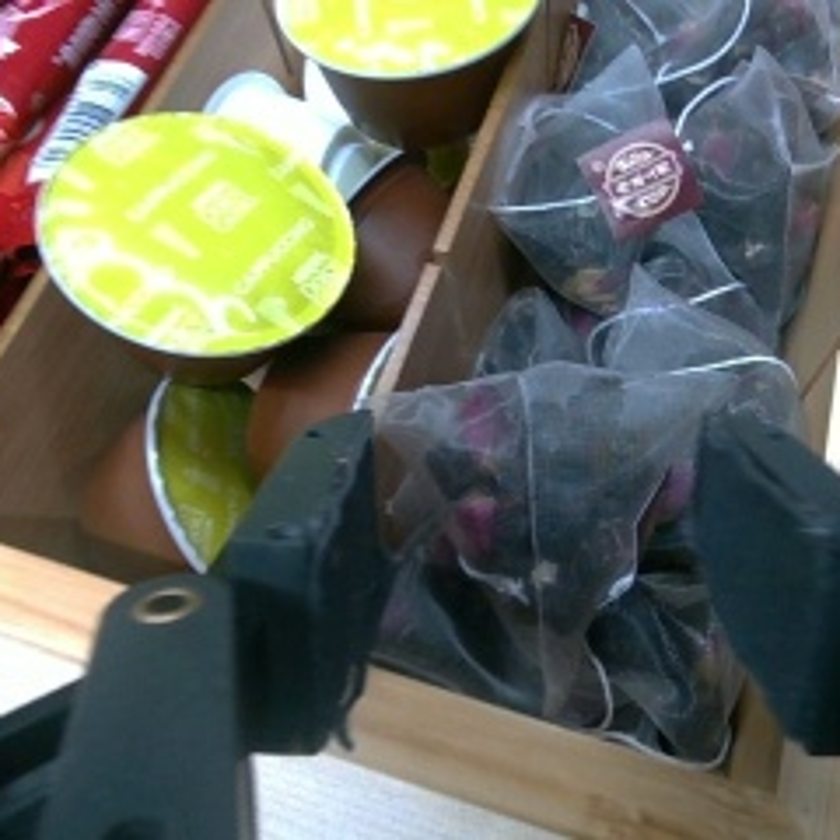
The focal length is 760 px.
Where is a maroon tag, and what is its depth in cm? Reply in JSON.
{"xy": [635, 166], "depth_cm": 15.5}
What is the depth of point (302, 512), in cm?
7.3
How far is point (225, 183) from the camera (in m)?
0.140
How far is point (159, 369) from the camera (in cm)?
13.9
